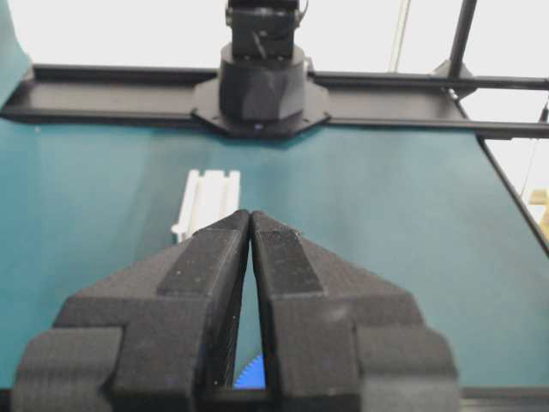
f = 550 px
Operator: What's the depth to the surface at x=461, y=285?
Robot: around 46.7 cm
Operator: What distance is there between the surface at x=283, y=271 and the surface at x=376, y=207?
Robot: around 47.3 cm
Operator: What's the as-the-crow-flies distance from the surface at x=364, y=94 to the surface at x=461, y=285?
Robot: around 41.4 cm
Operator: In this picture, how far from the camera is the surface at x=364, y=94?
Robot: around 81.0 cm
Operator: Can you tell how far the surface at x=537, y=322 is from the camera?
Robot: around 43.1 cm
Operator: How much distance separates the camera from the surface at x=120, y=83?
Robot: around 79.7 cm
